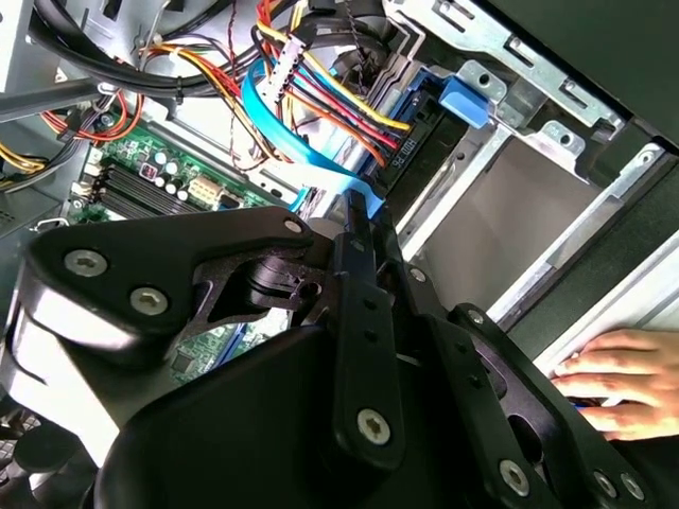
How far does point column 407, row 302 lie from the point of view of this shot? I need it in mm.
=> Roughly 112 millimetres from the viewpoint.
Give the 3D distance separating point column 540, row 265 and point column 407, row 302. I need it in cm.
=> About 7.4 centimetres, straight-line.
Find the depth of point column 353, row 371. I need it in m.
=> 0.072 metres.
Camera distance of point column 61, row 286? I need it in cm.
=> Looks like 6.4 centimetres.
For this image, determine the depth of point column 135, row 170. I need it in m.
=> Somewhere near 0.305 metres.
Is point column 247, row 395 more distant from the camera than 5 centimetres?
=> Yes.
